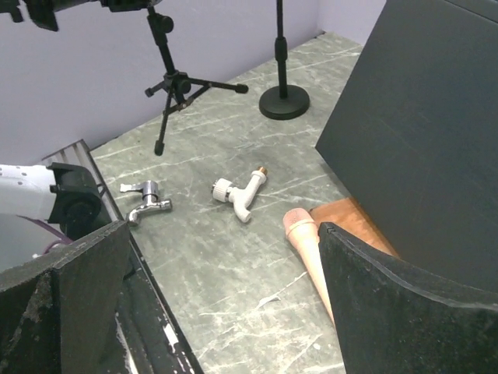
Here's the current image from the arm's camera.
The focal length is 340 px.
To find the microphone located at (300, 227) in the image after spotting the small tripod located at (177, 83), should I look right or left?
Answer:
right
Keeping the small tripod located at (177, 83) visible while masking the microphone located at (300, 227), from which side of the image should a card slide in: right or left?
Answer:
right
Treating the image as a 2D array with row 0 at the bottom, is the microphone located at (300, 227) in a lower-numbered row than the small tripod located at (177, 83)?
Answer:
yes
